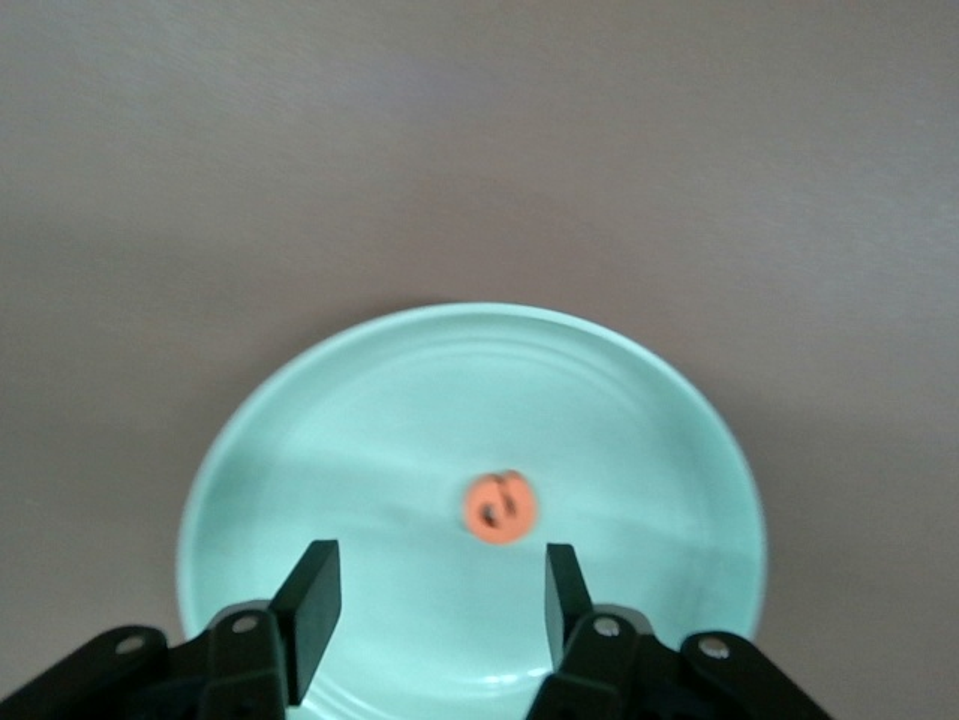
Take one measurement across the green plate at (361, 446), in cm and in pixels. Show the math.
Physical size ≈ 19.1 cm
Opposite edges: (186, 511), (760, 511)
Size in the image = 760 - 186 = 574 px
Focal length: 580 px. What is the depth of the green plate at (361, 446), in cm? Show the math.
Distance = focal length · physical size / size in the image = 580 · 19.1 / 574 = 19.3 cm
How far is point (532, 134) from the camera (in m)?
0.192
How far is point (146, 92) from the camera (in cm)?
18.5
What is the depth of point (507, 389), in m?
0.201
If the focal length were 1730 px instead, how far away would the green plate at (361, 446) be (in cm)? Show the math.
Distance = focal length · physical size / size in the image = 1730 · 19.1 / 574 = 57.6 cm
